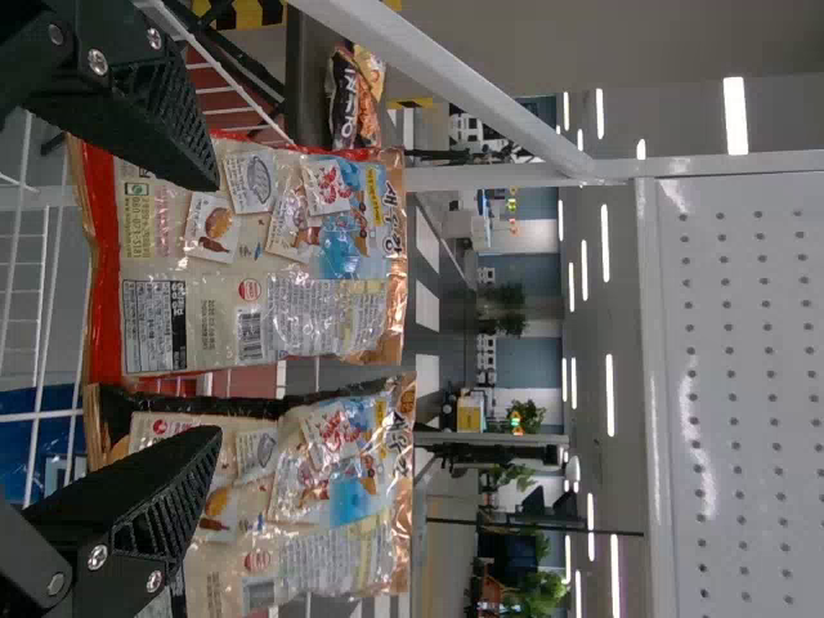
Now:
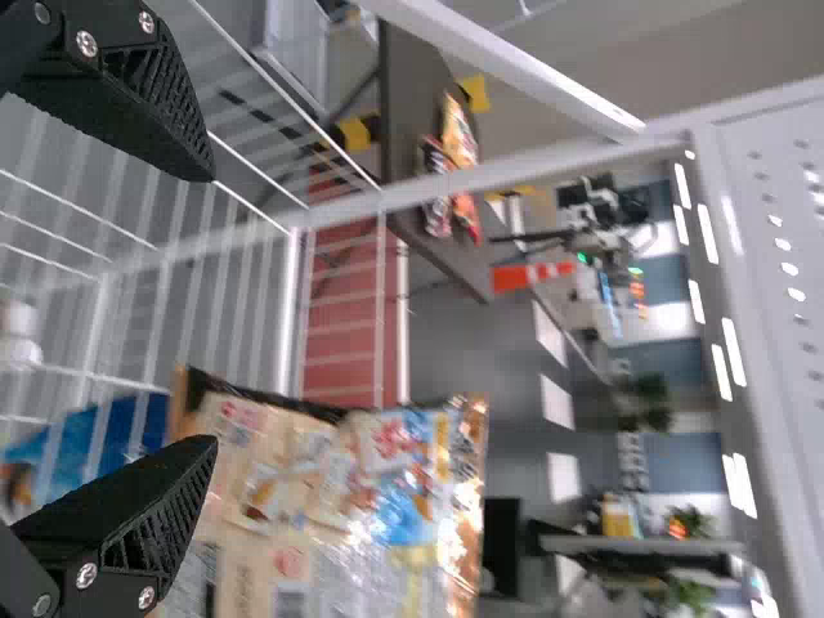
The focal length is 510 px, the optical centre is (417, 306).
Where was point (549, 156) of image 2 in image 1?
[506, 173]
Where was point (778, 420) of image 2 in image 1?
[663, 447]
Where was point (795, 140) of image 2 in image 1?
[718, 213]
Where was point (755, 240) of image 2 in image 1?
[671, 295]
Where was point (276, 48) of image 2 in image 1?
out of view
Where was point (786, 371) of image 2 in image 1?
[675, 410]
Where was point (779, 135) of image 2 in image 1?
[704, 203]
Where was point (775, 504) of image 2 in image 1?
[650, 509]
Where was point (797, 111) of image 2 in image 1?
[721, 183]
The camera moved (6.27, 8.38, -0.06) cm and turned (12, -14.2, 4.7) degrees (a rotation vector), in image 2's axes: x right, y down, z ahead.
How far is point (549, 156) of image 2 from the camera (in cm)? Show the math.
In image 1: (506, 173)
Lens distortion: small
Corrected for the turn = (506, 173) rotated by (-12, 14.2, -4.7) degrees = (632, 265)
Shift in y = 265 - 156 = 109 px
Pixels from centre = 265 - 306 = -41 px
Depth = (focal length * move down - pixels from centre * move ahead) / shift = (510 * 8.38 - (-41) * (-0.06)) / 109 = (4273.8 - 2.46) / 109 = 4271.34 / 109 = 39.2 cm
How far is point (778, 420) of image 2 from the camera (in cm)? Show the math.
In image 1: (663, 447)
Lens distortion: small
Corrected for the turn = (663, 447) rotated by (-12, 14.2, -4.7) degrees = (899, 578)
Shift in y = 578 - 420 = 158 px
Pixels from centre = 578 - 306 = 272 px
Depth = (focal length * move down - pixels from centre * move ahead) / shift = (510 * 8.38 - 272 * (-0.06)) / 158 = (4273.8 - (-16.32)) / 158 = 4290.12 / 158 = 27.2 cm
